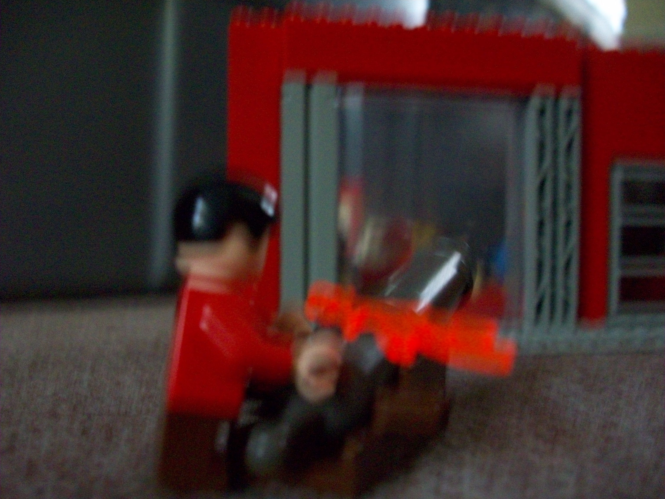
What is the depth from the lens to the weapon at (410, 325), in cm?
7.9
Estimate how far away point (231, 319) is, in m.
0.069
